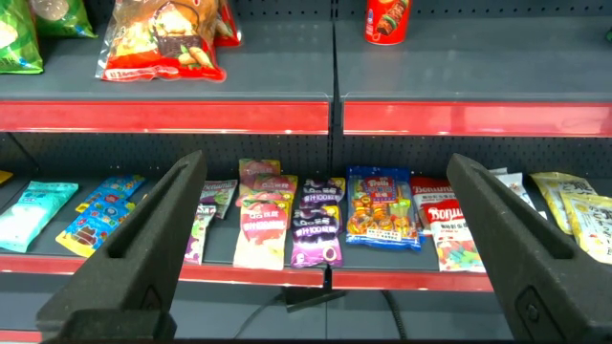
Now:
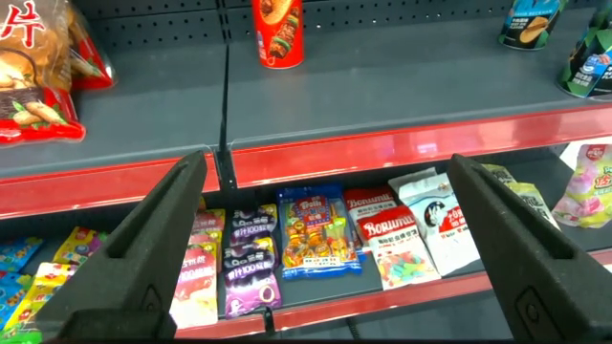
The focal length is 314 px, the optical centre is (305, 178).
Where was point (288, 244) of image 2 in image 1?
[353, 214]
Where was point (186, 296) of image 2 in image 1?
[259, 242]
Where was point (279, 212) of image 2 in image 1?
[348, 186]
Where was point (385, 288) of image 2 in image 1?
[442, 269]
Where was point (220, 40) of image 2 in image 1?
[327, 18]
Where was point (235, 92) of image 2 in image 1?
[344, 59]
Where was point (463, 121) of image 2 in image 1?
[561, 102]
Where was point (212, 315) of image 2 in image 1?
[279, 263]
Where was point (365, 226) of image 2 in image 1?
[429, 210]
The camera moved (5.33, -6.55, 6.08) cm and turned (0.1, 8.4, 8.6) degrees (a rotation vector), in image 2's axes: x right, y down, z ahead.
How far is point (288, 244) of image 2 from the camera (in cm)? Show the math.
Match in image 1: (353, 214)
Lens distortion: small
Without the rotation = (353, 214) rotated by (-0.1, -8.4, -8.6) degrees = (312, 210)
Parallax in y = 210 − 244 = -34 px
Pixels from centre = 210 − 178 = 32 px
Depth = (focal length × move down − pixels from centre × move ahead) / parallax = (314 × (-6.55) − 32 × 6.08) / (-34) = (-2056.7 − 194.56) / (-34) = -2251.26 / (-34) = 66.2 cm
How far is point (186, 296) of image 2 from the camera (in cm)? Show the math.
Match in image 1: (259, 242)
Lens distortion: small
Without the rotation = (259, 242) rotated by (-0.1, -8.4, -8.6) degrees = (221, 254)
Parallax in y = 254 − 296 = -42 px
Pixels from centre = 254 − 178 = 76 px
Depth = (focal length × move down − pixels from centre × move ahead) / parallax = (314 × (-6.55) − 76 × 6.08) / (-42) = (-2056.7 − 462.08) / (-42) = -2518.78 / (-42) = 60.0 cm
